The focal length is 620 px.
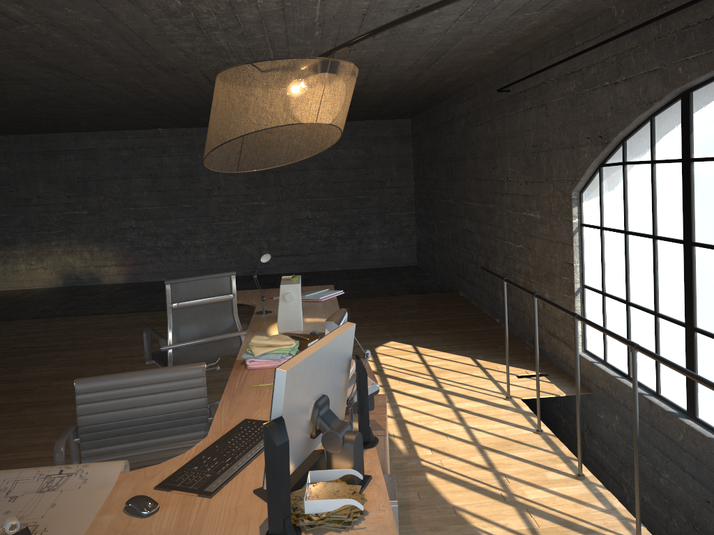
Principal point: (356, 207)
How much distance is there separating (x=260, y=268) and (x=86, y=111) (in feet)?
13.8

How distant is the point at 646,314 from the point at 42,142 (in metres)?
17.1

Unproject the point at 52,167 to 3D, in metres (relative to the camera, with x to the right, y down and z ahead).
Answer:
(-5.12, -0.68, 10.35)

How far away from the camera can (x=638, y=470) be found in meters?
2.53

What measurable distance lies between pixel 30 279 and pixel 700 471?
1030cm

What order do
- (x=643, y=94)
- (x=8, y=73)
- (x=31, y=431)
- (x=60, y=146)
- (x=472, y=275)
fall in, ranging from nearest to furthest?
(x=643, y=94) < (x=31, y=431) < (x=8, y=73) < (x=472, y=275) < (x=60, y=146)

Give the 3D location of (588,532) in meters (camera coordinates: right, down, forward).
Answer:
(0.99, 1.39, 2.64)

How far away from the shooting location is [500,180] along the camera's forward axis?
19.8 ft

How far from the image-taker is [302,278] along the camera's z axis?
10144 millimetres

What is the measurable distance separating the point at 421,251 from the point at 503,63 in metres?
5.35

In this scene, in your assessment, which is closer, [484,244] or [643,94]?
[643,94]

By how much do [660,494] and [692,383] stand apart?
2.45 feet

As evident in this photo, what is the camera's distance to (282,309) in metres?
3.36

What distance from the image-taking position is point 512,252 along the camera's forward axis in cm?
579

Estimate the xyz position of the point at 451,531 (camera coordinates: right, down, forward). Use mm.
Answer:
(413, 1419, 2691)

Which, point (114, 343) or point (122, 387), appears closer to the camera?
point (122, 387)

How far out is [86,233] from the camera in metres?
10.4

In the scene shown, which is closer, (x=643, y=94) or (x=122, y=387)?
(x=122, y=387)

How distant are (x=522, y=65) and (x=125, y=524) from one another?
4.68 m

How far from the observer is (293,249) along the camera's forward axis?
1075 cm

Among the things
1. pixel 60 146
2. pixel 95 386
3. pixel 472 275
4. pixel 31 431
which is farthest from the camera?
pixel 60 146

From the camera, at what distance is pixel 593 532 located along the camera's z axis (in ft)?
8.65

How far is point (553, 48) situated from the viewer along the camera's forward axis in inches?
181
